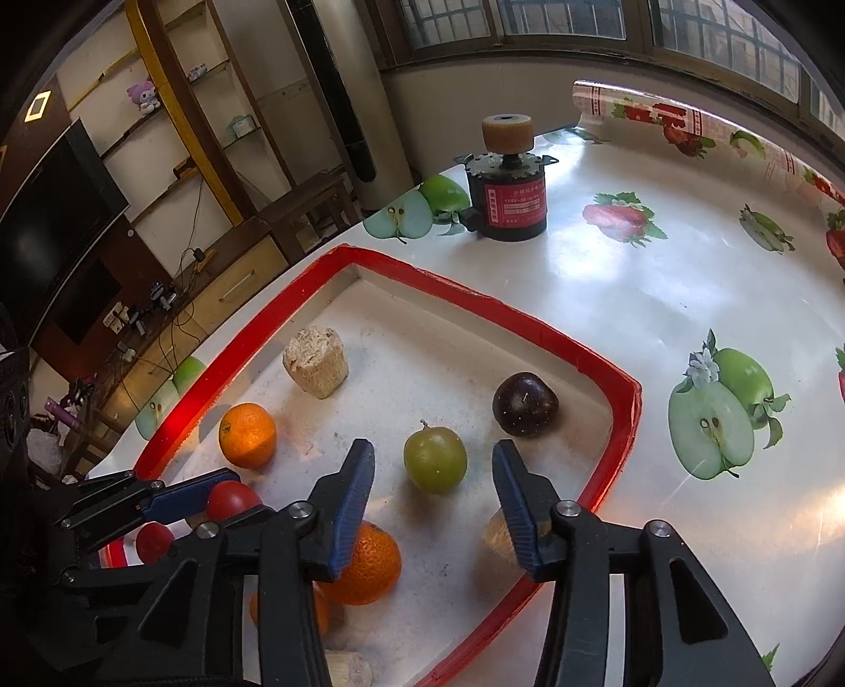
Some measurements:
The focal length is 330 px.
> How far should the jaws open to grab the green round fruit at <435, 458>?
2.7 cm wide.
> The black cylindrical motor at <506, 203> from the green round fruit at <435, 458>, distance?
Straight line: 17.2 cm.
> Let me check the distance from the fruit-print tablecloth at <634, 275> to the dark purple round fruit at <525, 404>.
Estimated: 13.4 cm.
